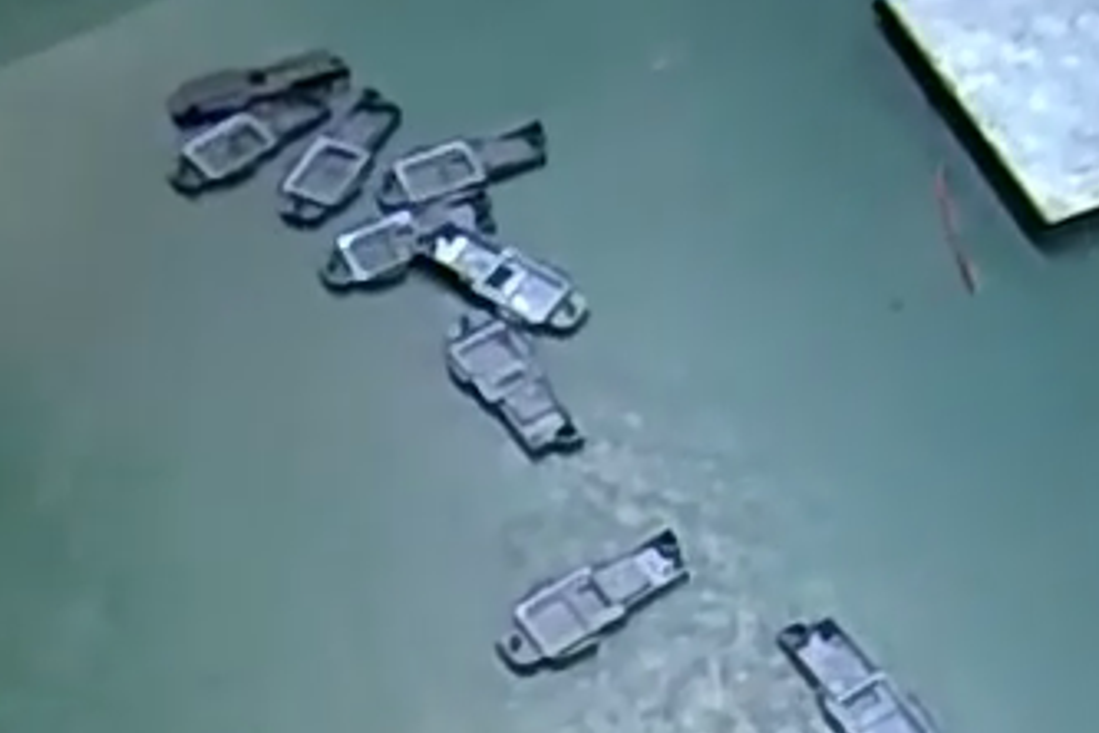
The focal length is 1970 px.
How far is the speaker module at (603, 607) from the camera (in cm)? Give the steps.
Edge pixels: (497, 651), (684, 556)
Real span: about 4.0 cm
Span in pixels = sqrt((684 - 497)^2 + (651 - 556)^2) = 210 px
Distance from the camera = focal length * real span / span in pixels = 1970 * 4.0 / 210 = 37.5 cm
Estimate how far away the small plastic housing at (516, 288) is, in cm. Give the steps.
Edge pixels: (429, 238), (584, 320)
Real span: about 3.8 cm
Span in pixels = sqrt((584 - 429)^2 + (320 - 238)^2) = 175 px
Distance from the camera = focal length * real span / span in pixels = 1970 * 3.8 / 175 = 42.8 cm
